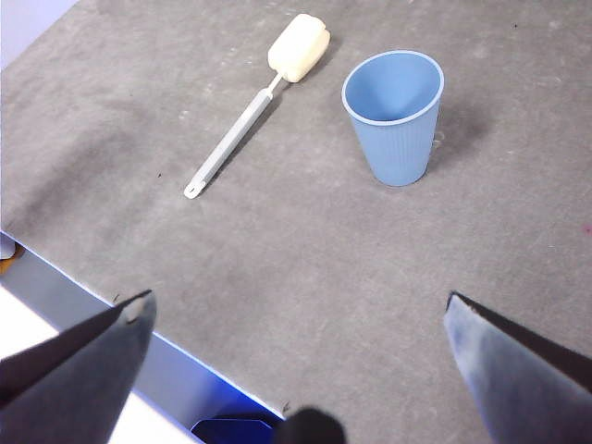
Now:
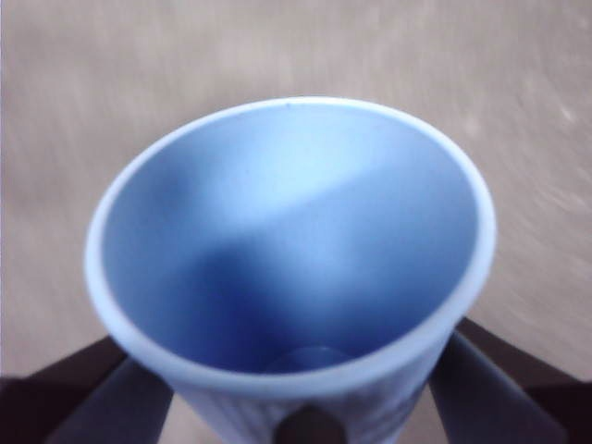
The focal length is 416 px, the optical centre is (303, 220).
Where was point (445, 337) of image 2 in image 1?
on the gripper
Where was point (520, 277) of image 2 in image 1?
[509, 133]
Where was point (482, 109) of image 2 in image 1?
[488, 40]
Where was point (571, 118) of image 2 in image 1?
[556, 27]
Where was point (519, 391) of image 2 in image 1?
on the gripper
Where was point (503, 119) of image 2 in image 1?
[503, 42]
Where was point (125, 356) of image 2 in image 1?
on the gripper
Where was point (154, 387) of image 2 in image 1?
on the gripper
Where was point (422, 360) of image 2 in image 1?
on the gripper
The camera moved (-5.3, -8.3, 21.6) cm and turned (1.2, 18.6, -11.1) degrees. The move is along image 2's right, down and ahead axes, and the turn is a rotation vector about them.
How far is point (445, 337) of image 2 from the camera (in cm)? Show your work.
In image 1: it moves with the camera, so can't triangulate
Estimated depth ≈ 6.7 cm
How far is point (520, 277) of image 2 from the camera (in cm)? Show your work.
In image 1: (509, 133)
Lens distortion: small
Without the rotation = (509, 133) rotated by (-1.2, -18.6, 11.1) degrees = (370, 175)
Parallax in x = 370 − 520 = -150 px
Pixels from centre = 370 − 303 = 67 px
Depth = (focal length × move right − pixels from centre × move ahead) ÷ parallax = (416 × (-5.3) − 67 × 21.6) ÷ (-150) = (-2204.8 − 1447.2) ÷ (-150) = -3652 ÷ (-150) = 24.3 cm
